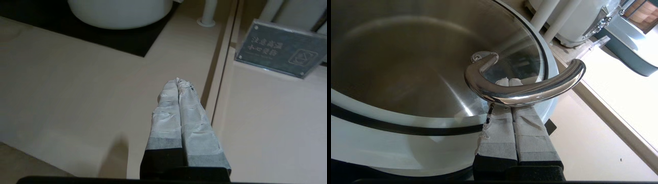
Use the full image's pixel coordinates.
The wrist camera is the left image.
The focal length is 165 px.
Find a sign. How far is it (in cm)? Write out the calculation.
Pixel: (279, 50)
Edge pixels: (277, 72), (288, 28)
Span in the image = sqrt((288 - 277)**2 + (72 - 28)**2) = 45 px
Physical span ~ 9.7 cm
Distance from the camera = focal length * physical span / span in the image = 165 * 9.7 / 45 = 35.6 cm
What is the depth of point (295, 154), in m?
0.271
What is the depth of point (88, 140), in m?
0.281
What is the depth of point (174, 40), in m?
0.430
